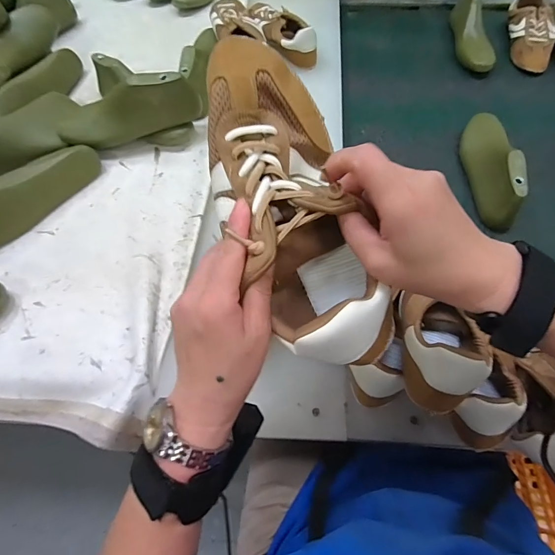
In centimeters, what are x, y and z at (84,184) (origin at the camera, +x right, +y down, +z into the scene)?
(-34.2, -16.8, 67.7)

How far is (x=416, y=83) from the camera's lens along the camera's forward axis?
82.1 cm

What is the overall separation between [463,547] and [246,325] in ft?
0.698

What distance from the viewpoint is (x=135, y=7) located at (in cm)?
98.4

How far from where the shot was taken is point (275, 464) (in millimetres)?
587

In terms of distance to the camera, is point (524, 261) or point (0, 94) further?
point (0, 94)

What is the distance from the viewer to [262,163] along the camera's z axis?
0.875 ft

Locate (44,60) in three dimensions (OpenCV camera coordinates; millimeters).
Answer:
(-480, -450, 763)

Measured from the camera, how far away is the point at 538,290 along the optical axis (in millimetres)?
212

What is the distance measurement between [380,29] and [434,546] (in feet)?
3.540

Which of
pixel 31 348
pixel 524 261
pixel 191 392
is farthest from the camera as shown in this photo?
pixel 31 348

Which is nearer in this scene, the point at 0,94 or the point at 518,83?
the point at 0,94

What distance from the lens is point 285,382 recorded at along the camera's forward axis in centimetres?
49.2

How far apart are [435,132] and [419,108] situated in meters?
0.078

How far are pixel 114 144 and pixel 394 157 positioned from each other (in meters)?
0.539

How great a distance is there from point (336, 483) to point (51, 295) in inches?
18.64

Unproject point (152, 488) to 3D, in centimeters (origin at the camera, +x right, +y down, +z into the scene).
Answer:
(-7.9, 13.3, 26.0)

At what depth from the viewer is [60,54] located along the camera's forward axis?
78.4cm

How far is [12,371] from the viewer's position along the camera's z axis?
52.4 cm

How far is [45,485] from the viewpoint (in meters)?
1.358

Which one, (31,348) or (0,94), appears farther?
(0,94)

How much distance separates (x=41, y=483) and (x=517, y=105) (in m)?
1.778

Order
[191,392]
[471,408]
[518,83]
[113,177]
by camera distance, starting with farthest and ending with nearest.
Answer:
[518,83] → [113,177] → [471,408] → [191,392]
